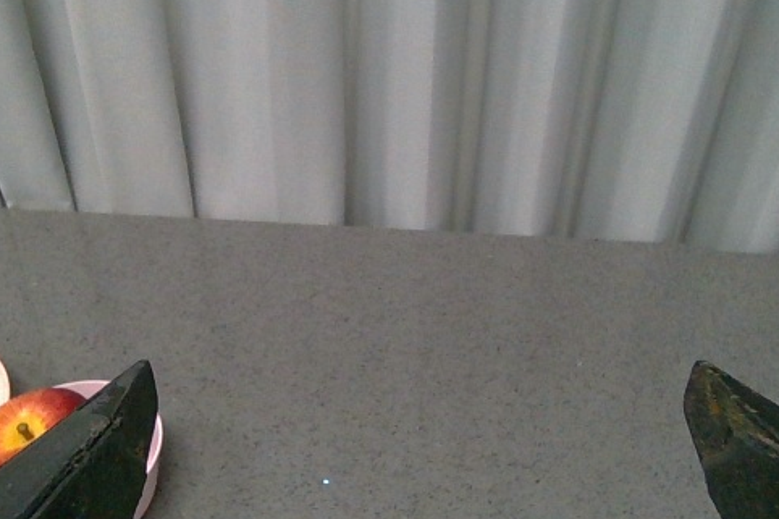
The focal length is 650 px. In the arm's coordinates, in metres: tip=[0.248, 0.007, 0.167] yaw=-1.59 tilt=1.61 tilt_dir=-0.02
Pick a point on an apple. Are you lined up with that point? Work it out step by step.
Apple: at (34, 411)
Spot straight below the gripper: below the image
Error right in the image ≈ -0.182 m
Error up in the image ≈ 0.178 m
Image right, in the arm's axes = (cos(yaw), sin(yaw)) = (cos(-1.59), sin(-1.59)) = (-0.019, -1.000)
Image up, in the arm's axes = (-sin(yaw), cos(yaw)) = (1.000, -0.019)
Move = error right * image right + error up * image up = -0.182 * (-0.019, -1.000) + 0.178 * (1.000, -0.019) = (0.181, 0.179) m
New position = tip + move = (0.248, 0.007) + (0.181, 0.179) = (0.429, 0.186) m
Distance to move = sqrt(0.181^2 + 0.179^2) = 0.255 m
Lined up (within 0.02 m)? 0.255 >= 0.02, so no
